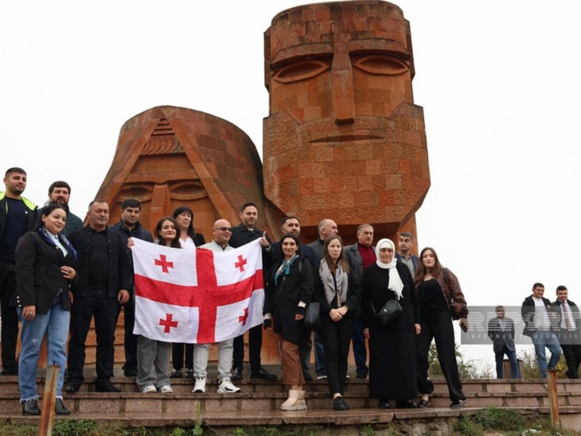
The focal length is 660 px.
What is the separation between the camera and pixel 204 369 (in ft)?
21.4

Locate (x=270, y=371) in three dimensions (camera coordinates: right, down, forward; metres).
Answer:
(-0.28, 2.11, 9.18)

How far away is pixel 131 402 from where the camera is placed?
19.1 ft

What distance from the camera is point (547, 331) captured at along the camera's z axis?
10.1m

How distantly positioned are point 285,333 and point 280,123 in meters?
6.39

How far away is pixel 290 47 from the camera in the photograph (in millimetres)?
12159

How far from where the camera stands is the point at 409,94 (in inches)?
487

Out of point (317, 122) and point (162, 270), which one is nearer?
point (162, 270)

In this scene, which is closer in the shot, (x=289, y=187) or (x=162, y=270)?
(x=162, y=270)

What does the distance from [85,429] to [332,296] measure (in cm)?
259

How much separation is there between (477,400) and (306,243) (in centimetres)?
484

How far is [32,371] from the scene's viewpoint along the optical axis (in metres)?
5.42

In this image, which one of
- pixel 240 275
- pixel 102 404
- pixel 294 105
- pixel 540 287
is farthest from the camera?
pixel 294 105

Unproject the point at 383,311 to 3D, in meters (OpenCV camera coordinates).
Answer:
(0.89, 0.90, 6.43)

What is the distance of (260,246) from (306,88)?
222 inches

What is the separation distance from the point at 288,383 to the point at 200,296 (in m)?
1.42

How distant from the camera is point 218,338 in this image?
6.72 m

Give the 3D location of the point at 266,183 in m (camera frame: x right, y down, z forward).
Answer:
(-0.44, -0.63, 12.06)

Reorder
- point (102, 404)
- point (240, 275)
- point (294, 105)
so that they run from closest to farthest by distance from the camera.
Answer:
point (102, 404) < point (240, 275) < point (294, 105)

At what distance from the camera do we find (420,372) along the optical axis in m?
6.90

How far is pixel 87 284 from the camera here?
6.18 metres

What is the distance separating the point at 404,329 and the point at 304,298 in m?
1.05

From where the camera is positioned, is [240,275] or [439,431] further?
[240,275]
